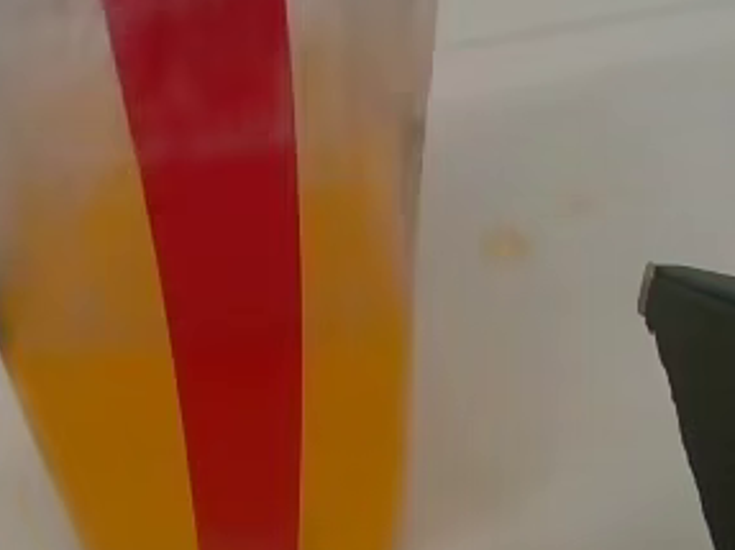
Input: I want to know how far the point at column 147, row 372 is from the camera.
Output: Looks like 94 millimetres.
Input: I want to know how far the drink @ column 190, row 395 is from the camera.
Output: Looks like 97 millimetres.
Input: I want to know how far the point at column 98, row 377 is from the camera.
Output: Looks like 95 millimetres.
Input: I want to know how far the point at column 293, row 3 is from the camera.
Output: Looks like 81 millimetres.
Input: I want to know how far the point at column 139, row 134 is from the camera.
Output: Looks like 80 millimetres.
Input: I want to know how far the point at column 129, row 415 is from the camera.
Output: Looks like 98 millimetres.
